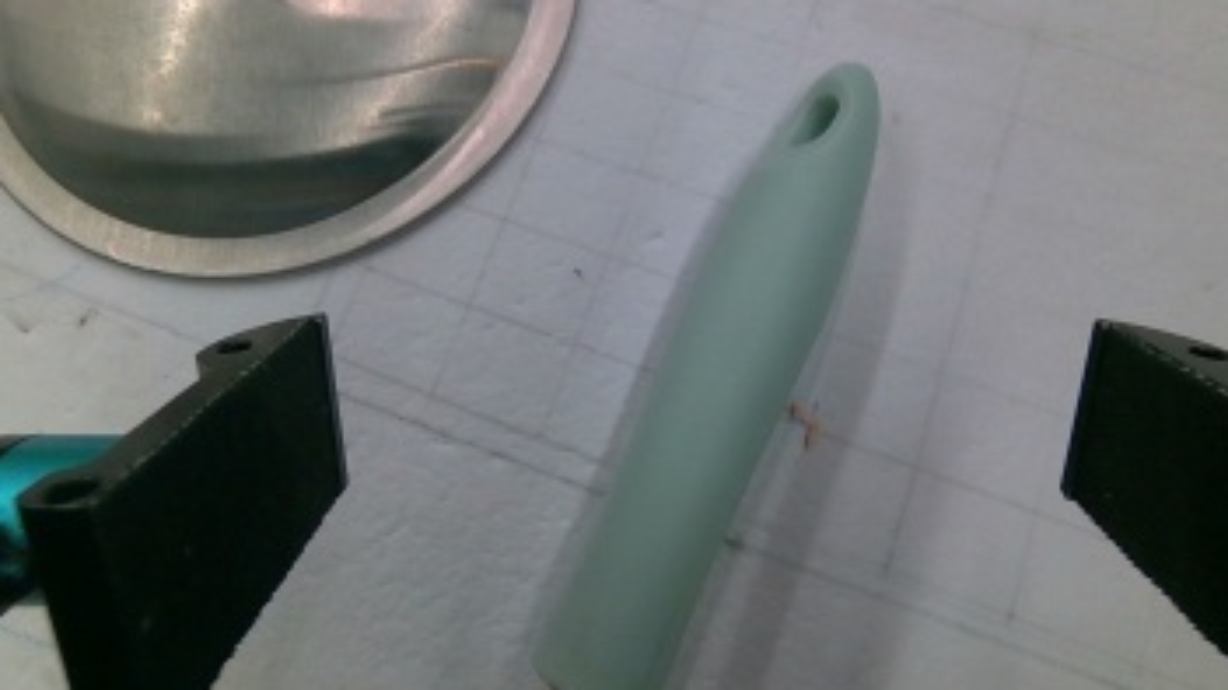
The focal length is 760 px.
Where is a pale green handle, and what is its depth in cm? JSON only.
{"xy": [757, 302], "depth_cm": 14.1}
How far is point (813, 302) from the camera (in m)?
0.141
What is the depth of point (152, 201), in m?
0.159
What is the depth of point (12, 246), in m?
0.164
